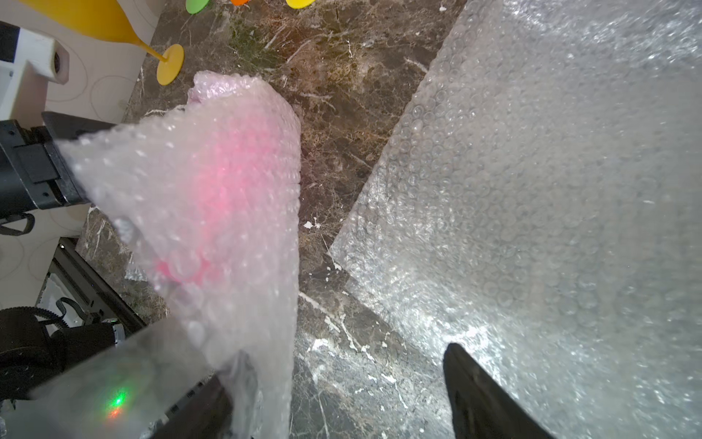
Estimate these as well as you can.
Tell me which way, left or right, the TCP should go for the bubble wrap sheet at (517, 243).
right

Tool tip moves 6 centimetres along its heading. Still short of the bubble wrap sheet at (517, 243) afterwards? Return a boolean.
True

